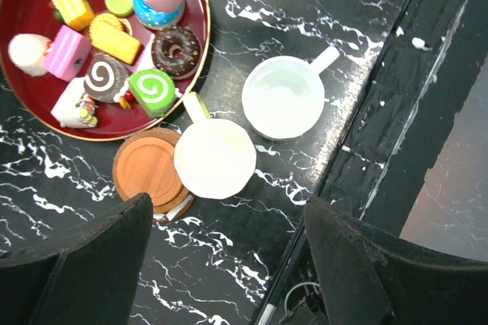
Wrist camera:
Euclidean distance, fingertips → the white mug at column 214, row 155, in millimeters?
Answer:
approximately 152 mm
